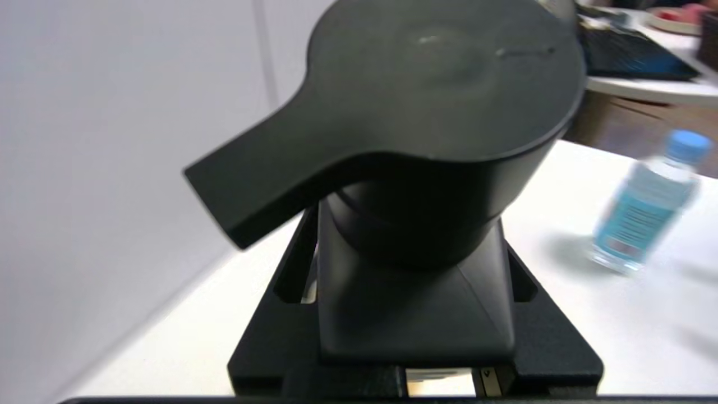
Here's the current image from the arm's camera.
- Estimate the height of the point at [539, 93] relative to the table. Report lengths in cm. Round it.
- 34cm
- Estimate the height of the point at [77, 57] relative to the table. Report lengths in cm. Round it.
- 28cm
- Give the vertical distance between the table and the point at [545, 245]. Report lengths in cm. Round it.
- 0cm
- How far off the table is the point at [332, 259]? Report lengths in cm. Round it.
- 30cm
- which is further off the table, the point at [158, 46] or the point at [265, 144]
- the point at [265, 144]
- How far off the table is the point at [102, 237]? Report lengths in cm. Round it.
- 14cm
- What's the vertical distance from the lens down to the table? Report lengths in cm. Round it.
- 36cm
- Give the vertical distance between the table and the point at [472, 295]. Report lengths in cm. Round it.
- 30cm
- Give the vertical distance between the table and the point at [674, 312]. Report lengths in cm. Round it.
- 0cm
